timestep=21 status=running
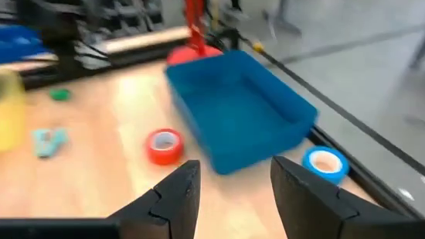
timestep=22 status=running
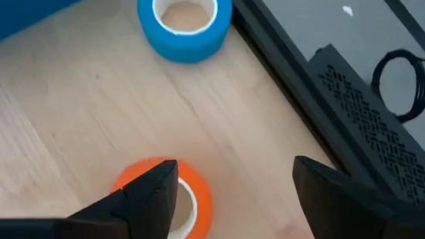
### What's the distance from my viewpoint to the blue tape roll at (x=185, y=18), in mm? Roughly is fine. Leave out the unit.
190

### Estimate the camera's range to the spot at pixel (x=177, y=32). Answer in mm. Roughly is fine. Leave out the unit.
161

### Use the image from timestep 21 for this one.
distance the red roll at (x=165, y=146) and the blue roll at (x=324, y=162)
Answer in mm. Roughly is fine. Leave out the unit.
256

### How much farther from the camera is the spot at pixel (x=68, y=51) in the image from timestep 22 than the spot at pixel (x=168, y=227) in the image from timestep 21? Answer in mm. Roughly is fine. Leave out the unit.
122

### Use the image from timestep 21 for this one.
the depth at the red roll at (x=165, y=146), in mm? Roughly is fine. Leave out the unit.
424

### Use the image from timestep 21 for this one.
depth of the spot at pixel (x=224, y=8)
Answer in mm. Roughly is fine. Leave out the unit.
3436

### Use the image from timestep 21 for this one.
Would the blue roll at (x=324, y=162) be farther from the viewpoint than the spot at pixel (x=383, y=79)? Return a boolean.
False

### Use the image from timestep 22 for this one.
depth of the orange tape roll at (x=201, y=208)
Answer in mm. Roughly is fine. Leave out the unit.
145

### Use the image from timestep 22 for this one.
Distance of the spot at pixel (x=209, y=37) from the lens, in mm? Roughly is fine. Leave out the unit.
162

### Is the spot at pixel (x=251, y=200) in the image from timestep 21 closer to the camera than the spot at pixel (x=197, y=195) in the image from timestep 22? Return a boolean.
False

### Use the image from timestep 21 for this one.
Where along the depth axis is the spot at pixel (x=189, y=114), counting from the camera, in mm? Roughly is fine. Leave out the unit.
403

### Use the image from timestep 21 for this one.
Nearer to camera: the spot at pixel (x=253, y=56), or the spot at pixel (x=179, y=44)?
spot at pixel (x=179, y=44)

